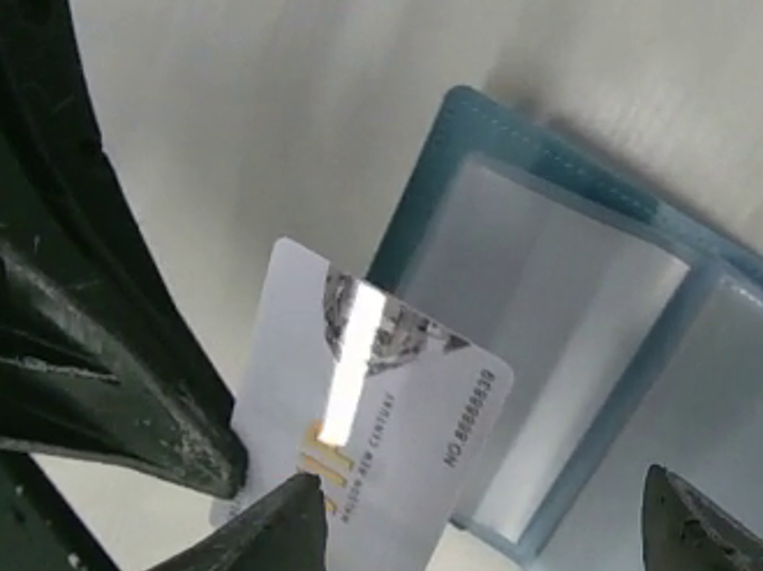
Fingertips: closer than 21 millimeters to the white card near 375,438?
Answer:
nope
